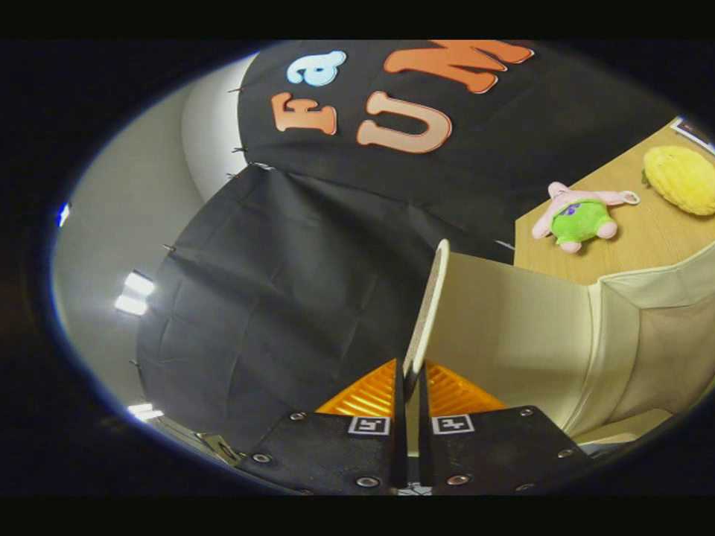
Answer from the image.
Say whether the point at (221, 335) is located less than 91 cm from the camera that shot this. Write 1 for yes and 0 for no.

1

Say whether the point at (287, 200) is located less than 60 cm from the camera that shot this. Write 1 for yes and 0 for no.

0

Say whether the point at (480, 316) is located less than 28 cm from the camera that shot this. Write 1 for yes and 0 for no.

1

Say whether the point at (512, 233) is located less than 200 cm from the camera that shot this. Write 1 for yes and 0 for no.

1

